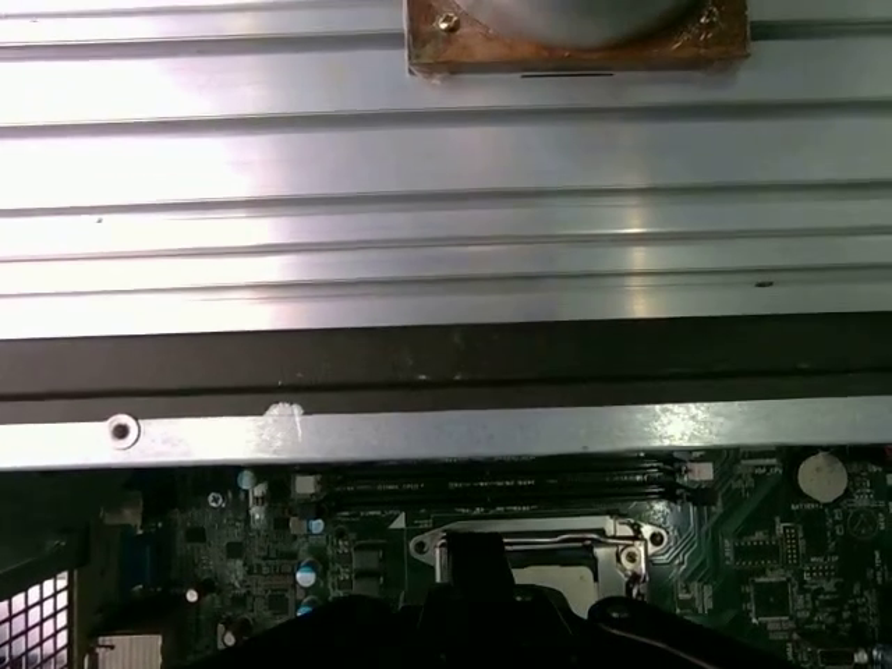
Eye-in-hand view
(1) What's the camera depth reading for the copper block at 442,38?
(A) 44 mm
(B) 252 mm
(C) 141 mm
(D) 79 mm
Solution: B
